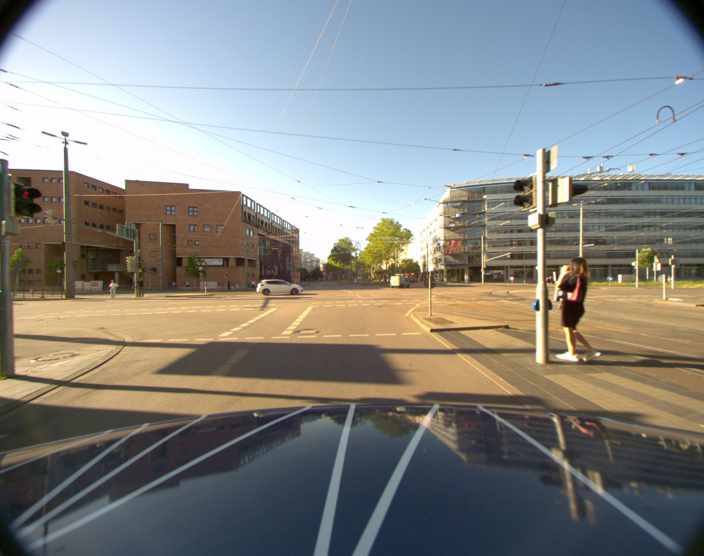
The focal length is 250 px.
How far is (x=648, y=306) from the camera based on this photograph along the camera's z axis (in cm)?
1226

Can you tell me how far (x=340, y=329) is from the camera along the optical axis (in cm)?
788

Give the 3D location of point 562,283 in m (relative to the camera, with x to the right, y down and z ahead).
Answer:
(3.56, 0.05, 4.22)

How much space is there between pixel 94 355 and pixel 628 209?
9274 centimetres

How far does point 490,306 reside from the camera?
13088 millimetres

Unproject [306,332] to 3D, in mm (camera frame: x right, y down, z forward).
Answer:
(-1476, 1621, 7754)

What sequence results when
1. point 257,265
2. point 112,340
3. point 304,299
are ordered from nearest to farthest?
point 112,340
point 304,299
point 257,265

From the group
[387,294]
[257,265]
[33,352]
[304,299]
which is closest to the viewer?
[33,352]

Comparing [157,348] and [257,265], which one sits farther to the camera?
[257,265]

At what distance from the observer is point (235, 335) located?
7.73 m

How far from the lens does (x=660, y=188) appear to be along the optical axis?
2410 inches

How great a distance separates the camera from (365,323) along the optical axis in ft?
29.0

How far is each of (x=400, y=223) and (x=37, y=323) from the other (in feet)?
254

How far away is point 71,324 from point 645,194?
9899 centimetres

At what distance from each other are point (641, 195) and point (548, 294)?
89866 millimetres

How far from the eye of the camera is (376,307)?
1331 centimetres

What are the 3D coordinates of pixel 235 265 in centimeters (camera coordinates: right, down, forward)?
(-2475, -326, 5198)

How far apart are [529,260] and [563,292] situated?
68826mm

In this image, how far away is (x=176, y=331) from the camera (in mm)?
8470

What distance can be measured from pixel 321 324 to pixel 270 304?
28.2ft

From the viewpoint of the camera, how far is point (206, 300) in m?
19.1

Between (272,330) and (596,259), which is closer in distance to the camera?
(272,330)
